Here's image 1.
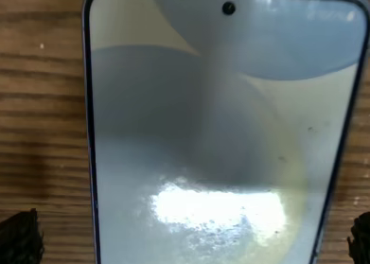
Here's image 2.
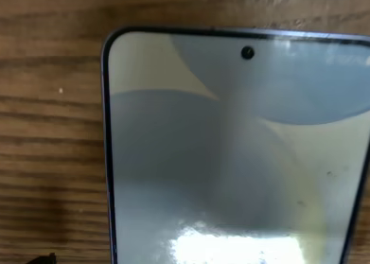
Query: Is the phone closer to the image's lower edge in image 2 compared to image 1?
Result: yes
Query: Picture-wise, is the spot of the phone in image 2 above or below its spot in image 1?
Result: below
